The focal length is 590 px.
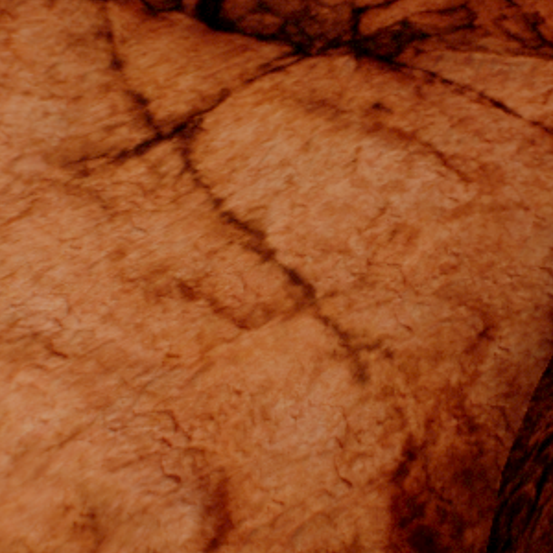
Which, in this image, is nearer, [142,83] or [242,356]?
[242,356]

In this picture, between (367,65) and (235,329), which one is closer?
(235,329)

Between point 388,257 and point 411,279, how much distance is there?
0.21m

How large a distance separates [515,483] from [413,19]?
3.61 metres

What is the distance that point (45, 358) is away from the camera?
11.7 ft

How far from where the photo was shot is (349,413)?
11.3 feet

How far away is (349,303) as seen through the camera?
142 inches

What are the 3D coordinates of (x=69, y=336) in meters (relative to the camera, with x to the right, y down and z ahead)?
(-1.13, 0.33, 3.61)

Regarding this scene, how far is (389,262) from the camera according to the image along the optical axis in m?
3.65

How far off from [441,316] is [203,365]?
56.6 inches

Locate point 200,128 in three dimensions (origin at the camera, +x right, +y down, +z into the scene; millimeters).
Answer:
(-500, -1045, 4220)

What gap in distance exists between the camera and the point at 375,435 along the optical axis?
134 inches

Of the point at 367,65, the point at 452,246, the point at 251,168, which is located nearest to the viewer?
the point at 452,246

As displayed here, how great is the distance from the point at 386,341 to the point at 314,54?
237 cm

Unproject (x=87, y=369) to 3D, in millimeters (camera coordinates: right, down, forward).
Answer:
(-1002, 503, 3519)

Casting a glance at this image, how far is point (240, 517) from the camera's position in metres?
3.31

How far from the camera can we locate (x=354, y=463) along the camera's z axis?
3376 millimetres

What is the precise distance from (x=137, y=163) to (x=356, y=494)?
101 inches

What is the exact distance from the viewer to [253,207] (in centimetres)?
389

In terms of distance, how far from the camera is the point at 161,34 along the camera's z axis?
4812 millimetres

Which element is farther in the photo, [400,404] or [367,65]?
[367,65]

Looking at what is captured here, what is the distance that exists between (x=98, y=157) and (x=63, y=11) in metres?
1.38

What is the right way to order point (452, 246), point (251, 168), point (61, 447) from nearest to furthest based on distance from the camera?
point (61, 447) < point (452, 246) < point (251, 168)
